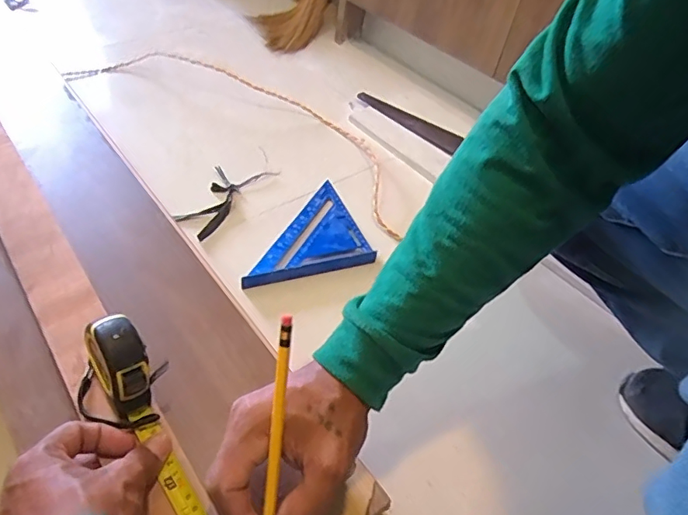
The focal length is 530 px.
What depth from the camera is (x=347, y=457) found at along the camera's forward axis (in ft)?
1.108

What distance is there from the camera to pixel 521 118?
1.174 ft

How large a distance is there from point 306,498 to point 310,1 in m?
1.102

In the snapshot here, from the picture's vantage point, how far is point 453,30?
917mm

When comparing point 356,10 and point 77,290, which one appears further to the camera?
point 356,10

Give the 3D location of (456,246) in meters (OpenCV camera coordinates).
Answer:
(0.078, -0.008, 0.374)

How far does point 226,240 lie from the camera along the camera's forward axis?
0.712 m

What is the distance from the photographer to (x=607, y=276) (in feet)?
1.703

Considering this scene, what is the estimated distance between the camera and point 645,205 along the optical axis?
0.439 m

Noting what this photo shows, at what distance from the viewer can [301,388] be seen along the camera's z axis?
35.8 cm

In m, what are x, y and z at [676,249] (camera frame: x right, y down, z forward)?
(0.250, -0.007, 0.418)

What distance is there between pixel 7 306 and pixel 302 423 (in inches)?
13.63

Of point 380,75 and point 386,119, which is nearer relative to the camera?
point 386,119

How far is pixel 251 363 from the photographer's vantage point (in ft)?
1.677

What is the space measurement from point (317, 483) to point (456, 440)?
251 millimetres

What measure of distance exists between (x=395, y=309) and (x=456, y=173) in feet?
0.351

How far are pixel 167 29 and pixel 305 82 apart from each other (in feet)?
1.220

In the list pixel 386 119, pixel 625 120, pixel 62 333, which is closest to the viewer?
pixel 625 120

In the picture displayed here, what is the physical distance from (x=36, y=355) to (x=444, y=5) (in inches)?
32.37

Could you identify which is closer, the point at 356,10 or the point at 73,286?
the point at 73,286

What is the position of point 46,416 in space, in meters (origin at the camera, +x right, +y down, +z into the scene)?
(-0.254, 0.136, 0.439)

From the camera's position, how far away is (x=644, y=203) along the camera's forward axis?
0.439 m

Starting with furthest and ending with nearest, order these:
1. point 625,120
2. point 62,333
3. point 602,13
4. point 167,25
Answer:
point 167,25 → point 62,333 → point 625,120 → point 602,13
